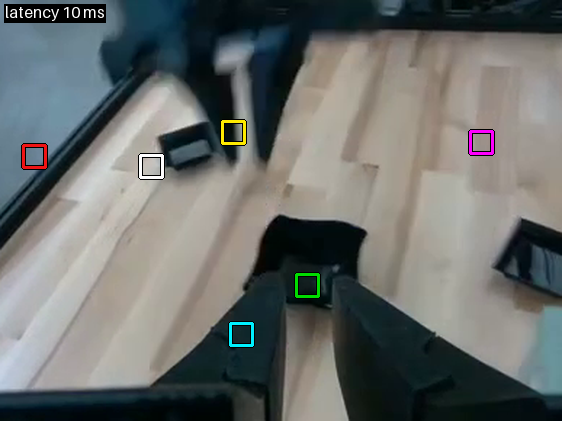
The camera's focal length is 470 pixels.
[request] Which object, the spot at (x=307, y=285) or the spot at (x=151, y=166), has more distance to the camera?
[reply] The spot at (x=151, y=166)
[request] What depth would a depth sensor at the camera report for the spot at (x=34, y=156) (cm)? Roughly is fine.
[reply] 212 cm
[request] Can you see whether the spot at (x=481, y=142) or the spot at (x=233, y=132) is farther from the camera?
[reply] The spot at (x=481, y=142)
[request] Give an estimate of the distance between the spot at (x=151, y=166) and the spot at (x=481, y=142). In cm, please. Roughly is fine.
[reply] 36 cm
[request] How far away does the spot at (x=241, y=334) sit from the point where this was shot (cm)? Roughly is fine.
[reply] 7 cm
